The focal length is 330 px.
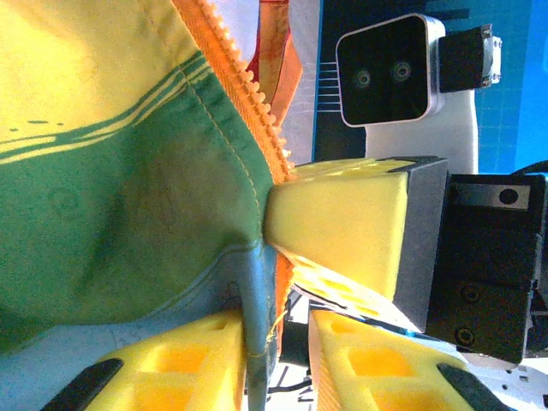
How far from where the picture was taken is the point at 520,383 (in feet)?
1.179

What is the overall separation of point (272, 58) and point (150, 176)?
30.2 cm

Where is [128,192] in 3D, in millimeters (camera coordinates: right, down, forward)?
(-40, -4, 92)

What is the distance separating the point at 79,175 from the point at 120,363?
0.164 feet

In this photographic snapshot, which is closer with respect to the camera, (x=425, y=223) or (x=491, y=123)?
(x=425, y=223)

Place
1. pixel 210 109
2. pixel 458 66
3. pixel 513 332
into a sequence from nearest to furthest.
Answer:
1. pixel 210 109
2. pixel 513 332
3. pixel 458 66

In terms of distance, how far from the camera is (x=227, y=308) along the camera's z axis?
0.288 ft

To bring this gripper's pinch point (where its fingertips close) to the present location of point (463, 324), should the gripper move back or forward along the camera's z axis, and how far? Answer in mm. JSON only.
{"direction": "forward", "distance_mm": 23}

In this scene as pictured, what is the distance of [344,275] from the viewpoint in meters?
0.086

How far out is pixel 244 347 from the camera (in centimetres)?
8.0

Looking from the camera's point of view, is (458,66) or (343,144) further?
(343,144)

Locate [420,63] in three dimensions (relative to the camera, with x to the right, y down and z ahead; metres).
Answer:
(0.060, -0.058, 0.136)

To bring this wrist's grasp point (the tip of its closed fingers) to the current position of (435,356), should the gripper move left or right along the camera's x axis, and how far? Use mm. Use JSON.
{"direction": "right", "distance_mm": 31}

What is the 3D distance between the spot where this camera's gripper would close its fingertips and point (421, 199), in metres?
0.055

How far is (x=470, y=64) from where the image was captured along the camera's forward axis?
0.128 metres

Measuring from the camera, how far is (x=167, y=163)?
88mm

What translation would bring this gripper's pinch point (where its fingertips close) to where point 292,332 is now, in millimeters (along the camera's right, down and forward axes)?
(26, 154, 397)

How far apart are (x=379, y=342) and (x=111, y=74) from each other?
90 mm

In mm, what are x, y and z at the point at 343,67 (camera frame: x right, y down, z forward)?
(33, -66, 158)

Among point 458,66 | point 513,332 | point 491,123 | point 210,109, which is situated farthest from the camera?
point 491,123

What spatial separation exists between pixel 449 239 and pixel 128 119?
11.4 centimetres

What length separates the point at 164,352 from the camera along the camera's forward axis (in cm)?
6.9

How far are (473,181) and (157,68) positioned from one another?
11.5 cm

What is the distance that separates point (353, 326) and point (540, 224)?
0.264 feet

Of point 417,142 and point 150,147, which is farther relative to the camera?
point 417,142

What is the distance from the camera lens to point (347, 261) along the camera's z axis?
3.39 inches

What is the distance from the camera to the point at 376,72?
0.148 meters
